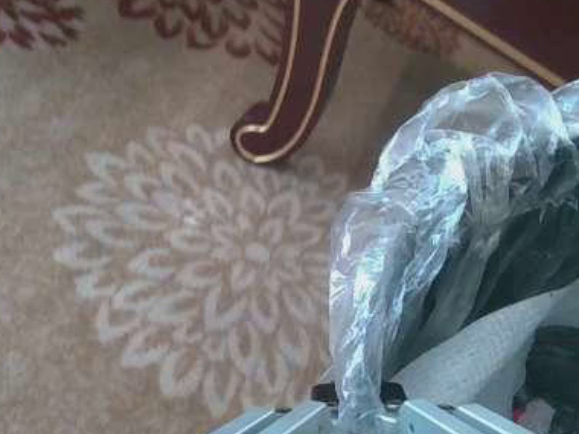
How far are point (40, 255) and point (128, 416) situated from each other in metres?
0.194

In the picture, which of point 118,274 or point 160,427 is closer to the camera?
point 160,427

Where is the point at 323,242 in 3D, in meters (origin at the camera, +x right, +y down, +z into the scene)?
(0.045, 0.034, 0.784)

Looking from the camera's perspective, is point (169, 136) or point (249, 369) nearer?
point (249, 369)

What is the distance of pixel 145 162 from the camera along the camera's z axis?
761 millimetres

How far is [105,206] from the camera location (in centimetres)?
69.4

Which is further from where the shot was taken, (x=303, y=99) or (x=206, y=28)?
(x=206, y=28)

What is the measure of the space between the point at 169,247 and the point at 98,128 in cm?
19.2

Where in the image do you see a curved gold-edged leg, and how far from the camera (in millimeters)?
[319,20], 687 millimeters

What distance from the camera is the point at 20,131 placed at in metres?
0.716

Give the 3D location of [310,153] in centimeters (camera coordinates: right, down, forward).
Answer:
(3.1, -9.4, 89.7)

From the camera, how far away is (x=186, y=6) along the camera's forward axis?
1.015 meters

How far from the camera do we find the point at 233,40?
100.9cm

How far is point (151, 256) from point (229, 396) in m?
0.181

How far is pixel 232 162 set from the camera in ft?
2.688

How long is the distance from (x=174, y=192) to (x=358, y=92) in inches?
17.62

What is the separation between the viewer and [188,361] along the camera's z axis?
60.6 cm

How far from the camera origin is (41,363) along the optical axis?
0.552 meters
